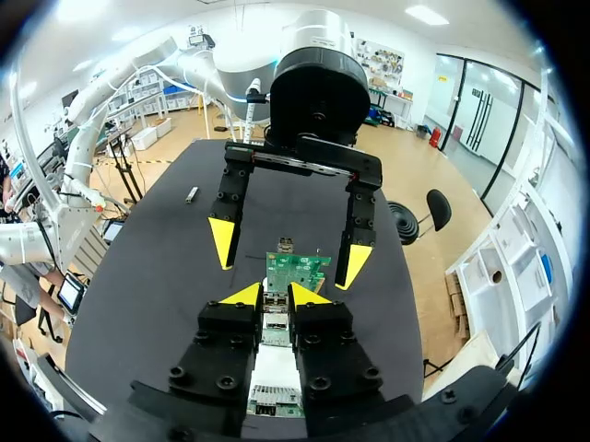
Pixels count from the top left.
- the point at 362,188 vs the point at 368,140, which is further away
- The point at 368,140.
- Which one is closer up, the point at 293,367 or the point at 401,185?
- The point at 293,367.
- I want the one farther from the camera, the point at 292,147 or the point at 169,346.
- The point at 169,346.
- Now find how far the point at 401,185 is from the point at 362,188.
- 2122 mm.
